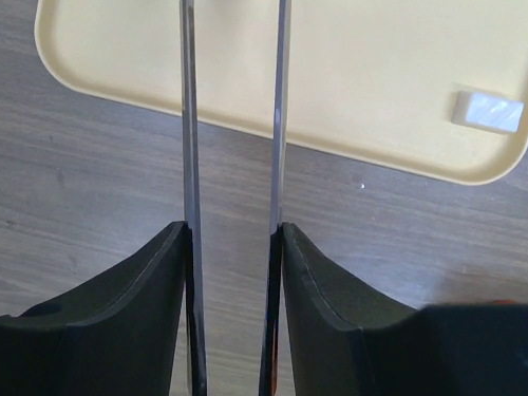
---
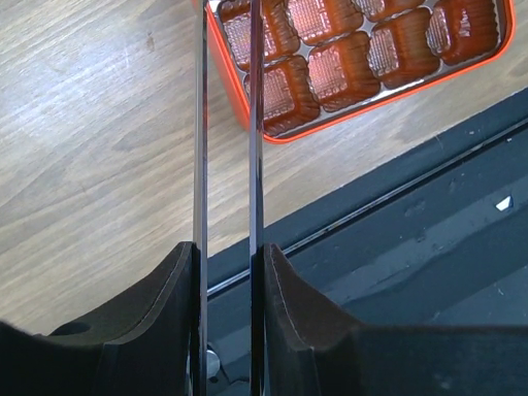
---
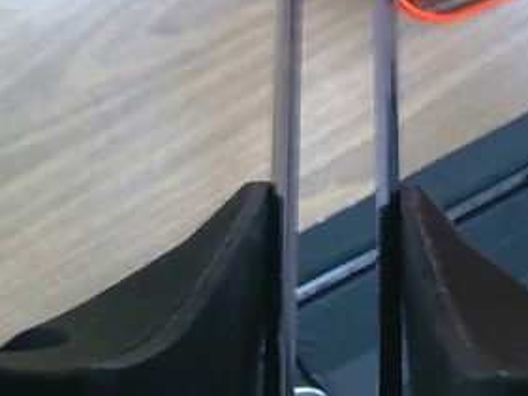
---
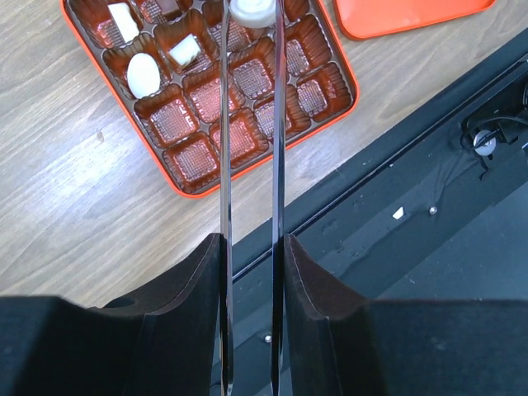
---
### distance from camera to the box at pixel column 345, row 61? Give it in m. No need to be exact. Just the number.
0.27

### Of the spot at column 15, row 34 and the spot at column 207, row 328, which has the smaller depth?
spot at column 207, row 328

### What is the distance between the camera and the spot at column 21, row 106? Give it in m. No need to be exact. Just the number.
0.28

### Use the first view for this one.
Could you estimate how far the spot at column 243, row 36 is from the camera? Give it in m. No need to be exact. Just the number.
0.25

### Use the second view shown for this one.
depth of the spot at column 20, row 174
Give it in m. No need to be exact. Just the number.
0.28

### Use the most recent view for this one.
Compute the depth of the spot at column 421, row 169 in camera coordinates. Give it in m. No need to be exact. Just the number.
0.37

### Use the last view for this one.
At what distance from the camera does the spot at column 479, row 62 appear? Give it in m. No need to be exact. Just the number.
0.37

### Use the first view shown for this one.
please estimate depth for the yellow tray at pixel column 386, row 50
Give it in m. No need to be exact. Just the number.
0.26

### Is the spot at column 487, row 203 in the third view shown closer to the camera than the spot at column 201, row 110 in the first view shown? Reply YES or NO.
NO.

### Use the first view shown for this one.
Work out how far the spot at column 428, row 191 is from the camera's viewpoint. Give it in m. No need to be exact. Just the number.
0.27

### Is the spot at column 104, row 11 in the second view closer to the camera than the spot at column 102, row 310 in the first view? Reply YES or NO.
NO.

